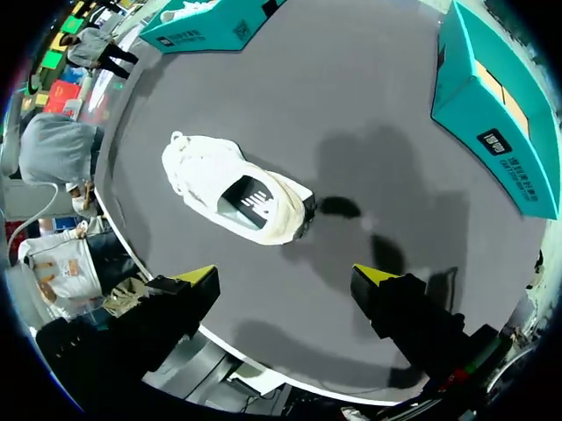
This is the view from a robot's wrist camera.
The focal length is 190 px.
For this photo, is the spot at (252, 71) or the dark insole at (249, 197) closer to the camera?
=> The dark insole at (249, 197), it seems.
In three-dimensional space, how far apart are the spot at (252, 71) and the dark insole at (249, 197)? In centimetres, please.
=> Roughly 25.4 centimetres.
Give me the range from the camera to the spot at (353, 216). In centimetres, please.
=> Approximately 26.1 centimetres.
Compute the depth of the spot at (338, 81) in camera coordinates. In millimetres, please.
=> About 257 millimetres from the camera.
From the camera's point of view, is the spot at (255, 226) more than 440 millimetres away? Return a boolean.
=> False
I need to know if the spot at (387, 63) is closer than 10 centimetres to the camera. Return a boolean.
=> False
